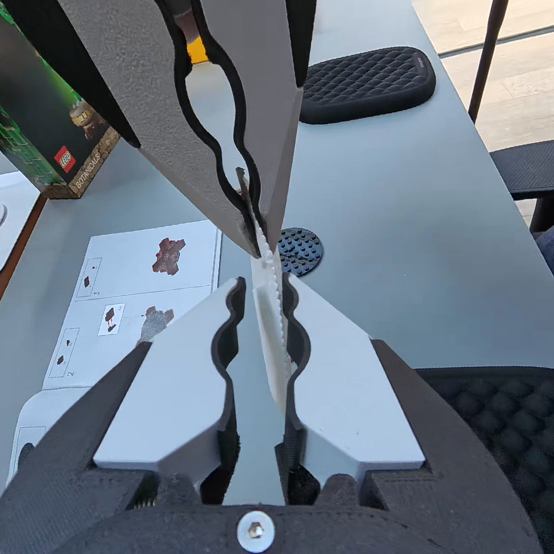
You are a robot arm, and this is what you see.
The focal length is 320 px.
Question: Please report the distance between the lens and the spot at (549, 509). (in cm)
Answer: Roughly 18.0 centimeters from the viewpoint.

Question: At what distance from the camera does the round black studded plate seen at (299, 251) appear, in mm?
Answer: About 340 millimeters.

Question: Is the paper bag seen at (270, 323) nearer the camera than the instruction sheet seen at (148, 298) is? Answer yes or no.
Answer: Yes.

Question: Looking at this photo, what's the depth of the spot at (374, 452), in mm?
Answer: I'd estimate 63 millimeters.

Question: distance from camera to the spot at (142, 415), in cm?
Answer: Roughly 6.9 centimeters from the viewpoint.

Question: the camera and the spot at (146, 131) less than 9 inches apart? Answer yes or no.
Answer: Yes.

